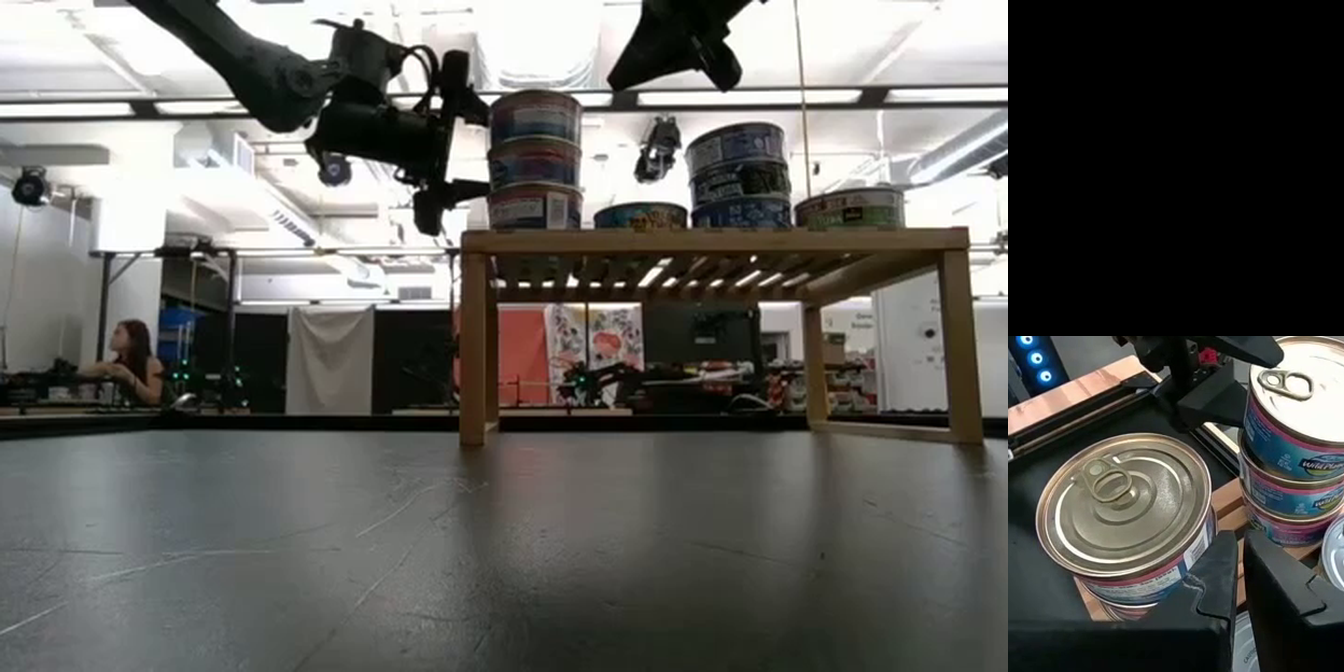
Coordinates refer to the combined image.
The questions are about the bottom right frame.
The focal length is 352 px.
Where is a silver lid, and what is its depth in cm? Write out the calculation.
Location: (1126, 502)
Endpoints: (1042, 543), (1207, 469)
Size in the image = √((1207 − 1042)² + (543 − 469)²) = 181 px
Actual size ≈ 8.3 cm
Distance from the camera = focal length × actual size / size in the image = 352 × 8.3 / 181 = 16.1 cm
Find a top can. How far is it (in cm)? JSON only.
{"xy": [1321, 400], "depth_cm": 19.2}
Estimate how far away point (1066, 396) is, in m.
0.742
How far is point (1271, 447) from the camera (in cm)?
19.8
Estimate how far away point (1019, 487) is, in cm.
58.8
